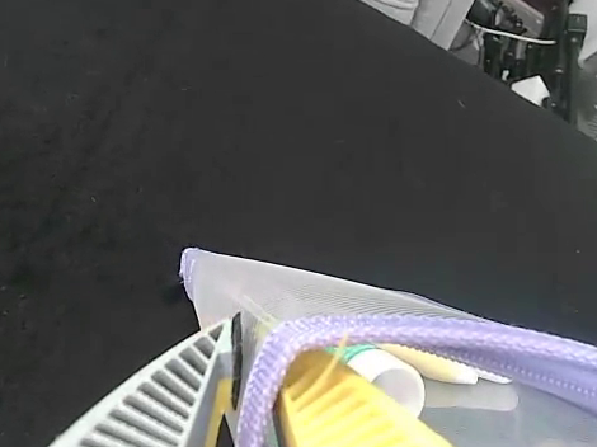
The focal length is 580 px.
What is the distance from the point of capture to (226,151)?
32.3 cm

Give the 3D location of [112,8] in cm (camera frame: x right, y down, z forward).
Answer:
(-10.5, -12.2, 32.7)

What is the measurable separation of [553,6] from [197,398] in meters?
1.774

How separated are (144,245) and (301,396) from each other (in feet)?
0.654

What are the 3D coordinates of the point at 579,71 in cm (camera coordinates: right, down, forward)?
(68.9, -37.2, 141.8)

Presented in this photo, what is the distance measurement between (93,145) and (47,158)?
0.075ft

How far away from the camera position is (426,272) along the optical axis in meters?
0.343

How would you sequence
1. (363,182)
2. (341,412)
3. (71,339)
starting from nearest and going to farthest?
(341,412) → (71,339) → (363,182)

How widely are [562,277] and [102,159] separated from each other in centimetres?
29.4

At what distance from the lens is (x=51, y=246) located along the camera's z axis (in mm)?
274

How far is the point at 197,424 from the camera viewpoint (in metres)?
0.100

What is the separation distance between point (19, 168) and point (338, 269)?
17.2 cm

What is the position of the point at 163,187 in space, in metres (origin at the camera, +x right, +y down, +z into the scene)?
(-0.071, -0.019, 0.303)

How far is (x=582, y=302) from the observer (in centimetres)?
37.9

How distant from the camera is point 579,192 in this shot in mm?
411

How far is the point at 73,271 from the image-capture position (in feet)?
0.899

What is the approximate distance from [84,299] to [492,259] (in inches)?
9.52

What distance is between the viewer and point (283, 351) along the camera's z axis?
0.362 ft

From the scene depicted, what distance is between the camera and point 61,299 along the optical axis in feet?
0.879

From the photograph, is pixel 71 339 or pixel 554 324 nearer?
pixel 71 339

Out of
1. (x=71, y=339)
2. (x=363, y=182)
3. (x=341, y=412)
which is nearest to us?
(x=341, y=412)

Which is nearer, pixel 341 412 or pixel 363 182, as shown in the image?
pixel 341 412

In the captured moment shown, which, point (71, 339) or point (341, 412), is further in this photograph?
point (71, 339)
